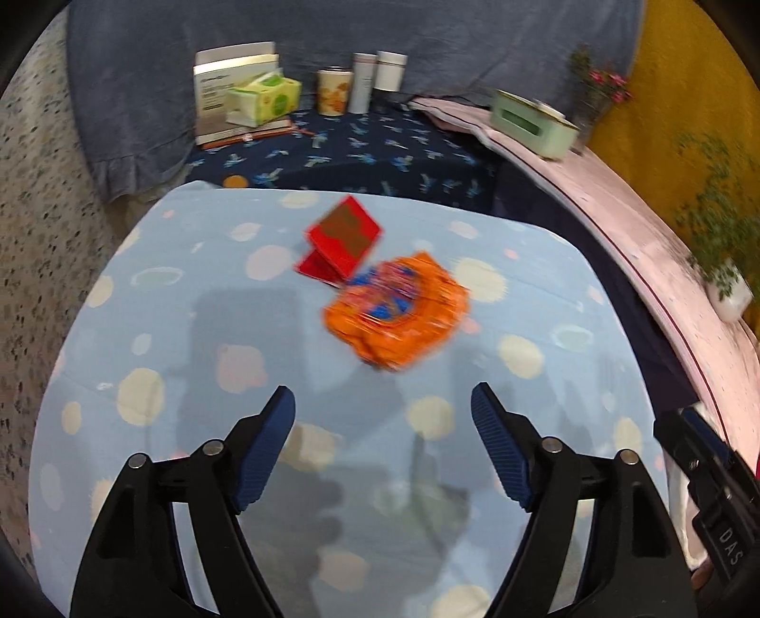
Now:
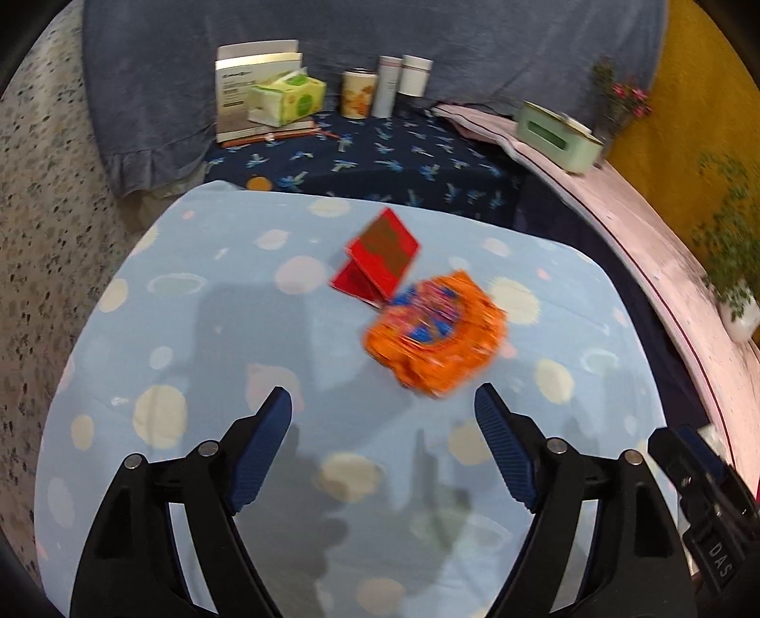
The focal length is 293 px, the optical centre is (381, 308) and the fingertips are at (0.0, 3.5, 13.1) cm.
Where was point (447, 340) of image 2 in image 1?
[406, 316]
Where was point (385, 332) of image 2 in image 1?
[343, 309]
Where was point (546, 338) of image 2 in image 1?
[513, 315]
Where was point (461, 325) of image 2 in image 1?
[420, 301]
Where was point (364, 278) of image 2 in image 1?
[324, 260]
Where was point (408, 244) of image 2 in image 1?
[369, 229]
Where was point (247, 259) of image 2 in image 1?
[221, 251]
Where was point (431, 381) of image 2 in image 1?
[387, 354]
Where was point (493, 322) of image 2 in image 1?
[451, 297]
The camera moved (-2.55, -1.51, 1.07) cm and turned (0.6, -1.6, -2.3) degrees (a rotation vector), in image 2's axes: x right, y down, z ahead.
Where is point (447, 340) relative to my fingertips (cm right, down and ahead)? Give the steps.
In image 1: (406, 316)
Lens distortion: small
Corrected for the turn = (406, 316) rotated by (-0.6, 1.6, 2.3) degrees = (414, 320)
Disparity in x = 414 - 447 = -33 px
Pixels from centre = 414 - 381 = 33 px
Depth = (focal length · move right - pixels from centre · move ahead) / disparity = (293 · (-2.55) - 33 · 1.07) / (-33) = (-747.15 - 35.31) / (-33) = -782.46 / (-33) = 23.7 cm
Right of the camera ≈ 5.5 cm
Down from the camera ≈ 2.6 cm
Offset = (right, down, depth) - fingertips = (5.5, 2.6, 23.7) - (0.0, 3.5, 13.1) = (5.5, -0.9, 10.6) cm
Between the fingers? no
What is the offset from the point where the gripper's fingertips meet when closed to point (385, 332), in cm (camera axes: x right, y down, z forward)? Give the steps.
In image 1: (343, 309)
Lens distortion: small
Corrected for the turn = (343, 309) rotated by (-0.6, 1.6, 2.3) degrees = (351, 311)
Disparity in x = 351 - 385 = -34 px
Pixels from centre = 351 - 381 = -30 px
Depth = (focal length · move right - pixels from centre · move ahead) / disparity = (293 · (-2.55) - (-30) · 1.07) / (-34) = (-747.15 - (-32.1)) / (-34) = -715.05 / (-34) = 21.0 cm
Right of the camera = (x - centre x) · depth / focal length = (385 - 381) · 21.0 / 293 = 0.3 cm
Down from the camera = (y - centre y) · depth / focal length = (332 - 308) · 21.0 / 293 = 1.7 cm
Offset = (right, down, depth) - fingertips = (0.3, 1.7, 21.0) - (0.0, 3.5, 13.1) = (0.3, -1.8, 7.9) cm
Between the fingers? no
